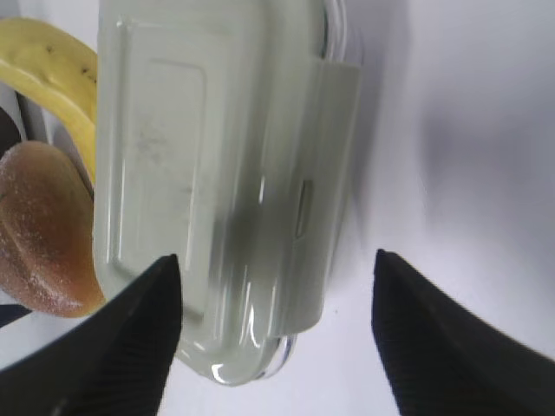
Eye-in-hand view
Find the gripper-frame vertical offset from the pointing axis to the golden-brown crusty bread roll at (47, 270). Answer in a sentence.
The gripper should go 0.067 m down.
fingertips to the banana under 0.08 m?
no
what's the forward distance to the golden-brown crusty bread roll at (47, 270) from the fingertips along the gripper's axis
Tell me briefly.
0.105 m ahead.
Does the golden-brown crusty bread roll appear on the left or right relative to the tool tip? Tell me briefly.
left
